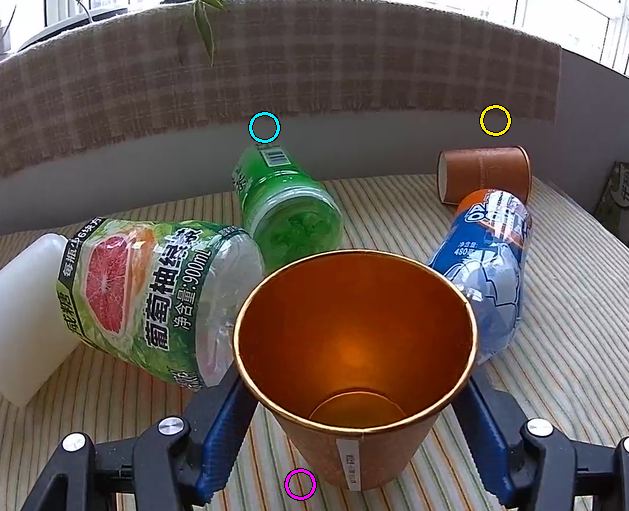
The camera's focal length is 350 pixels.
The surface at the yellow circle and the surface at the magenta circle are 46.1cm apart.
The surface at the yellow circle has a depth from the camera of 40.1cm.
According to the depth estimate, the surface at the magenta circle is 13.9cm from the camera.
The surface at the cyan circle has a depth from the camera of 35.1cm.
